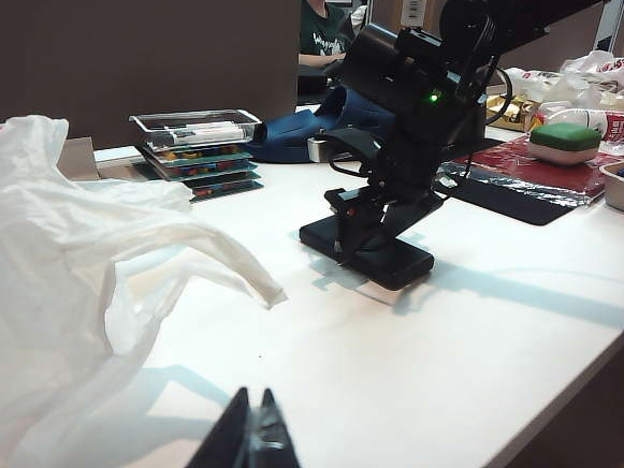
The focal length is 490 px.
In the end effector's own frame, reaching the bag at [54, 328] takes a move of 11.1cm left, 8.5cm down and 11.3cm forward.
